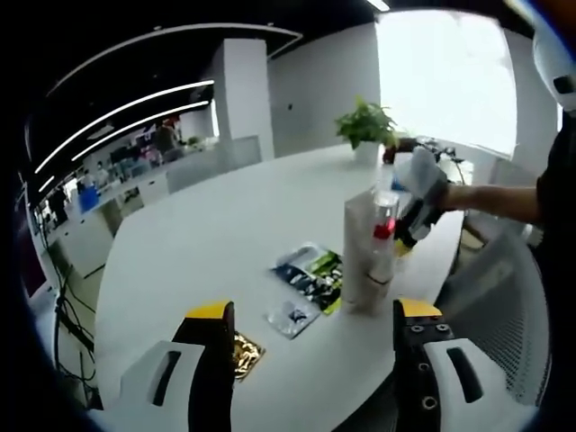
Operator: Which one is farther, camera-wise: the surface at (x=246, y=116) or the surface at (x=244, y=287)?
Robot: I think the surface at (x=246, y=116).
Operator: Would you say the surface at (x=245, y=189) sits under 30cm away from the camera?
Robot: No
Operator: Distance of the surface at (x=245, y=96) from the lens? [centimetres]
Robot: Around 217.0cm.
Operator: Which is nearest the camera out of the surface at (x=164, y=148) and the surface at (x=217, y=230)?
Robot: That's the surface at (x=217, y=230).
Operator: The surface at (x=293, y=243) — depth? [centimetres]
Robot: The camera is 42.8cm from the surface at (x=293, y=243).
